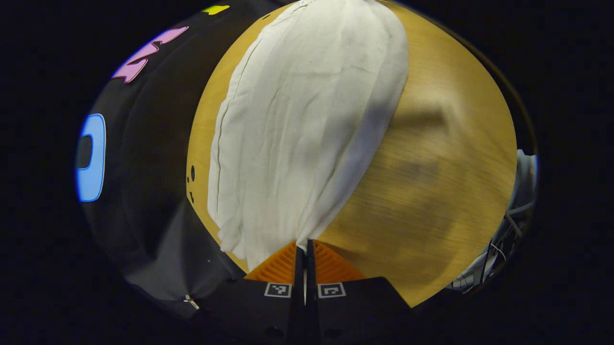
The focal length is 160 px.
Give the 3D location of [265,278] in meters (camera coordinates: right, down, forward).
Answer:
(-0.027, 0.075, 0.074)

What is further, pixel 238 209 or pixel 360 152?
pixel 238 209

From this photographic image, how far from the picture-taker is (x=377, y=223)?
0.111 m

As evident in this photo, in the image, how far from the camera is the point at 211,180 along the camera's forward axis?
0.281 m

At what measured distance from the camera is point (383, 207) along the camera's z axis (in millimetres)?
109

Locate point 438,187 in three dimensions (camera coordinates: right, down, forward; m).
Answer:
(0.097, 0.011, 0.083)

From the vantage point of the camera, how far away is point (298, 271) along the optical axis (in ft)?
0.280

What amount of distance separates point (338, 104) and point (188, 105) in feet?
2.043

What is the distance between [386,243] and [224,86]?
0.452 metres

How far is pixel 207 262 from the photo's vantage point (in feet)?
1.410

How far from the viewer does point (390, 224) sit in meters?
0.105

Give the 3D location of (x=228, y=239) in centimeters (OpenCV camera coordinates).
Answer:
(-14.0, 13.0, 22.5)

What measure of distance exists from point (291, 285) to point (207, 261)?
630mm

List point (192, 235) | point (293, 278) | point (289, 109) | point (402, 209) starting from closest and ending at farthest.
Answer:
point (293, 278)
point (402, 209)
point (289, 109)
point (192, 235)

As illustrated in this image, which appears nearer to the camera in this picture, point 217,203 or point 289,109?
point 289,109

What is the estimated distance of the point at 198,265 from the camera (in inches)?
15.37

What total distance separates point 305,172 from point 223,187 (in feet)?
0.613

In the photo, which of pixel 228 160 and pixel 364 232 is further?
pixel 228 160

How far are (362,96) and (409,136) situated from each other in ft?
0.178

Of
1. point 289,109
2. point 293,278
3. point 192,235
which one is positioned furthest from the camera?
point 192,235

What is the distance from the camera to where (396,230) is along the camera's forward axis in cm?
10.1

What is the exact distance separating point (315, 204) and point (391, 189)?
0.067 m

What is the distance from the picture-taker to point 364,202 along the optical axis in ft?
0.386
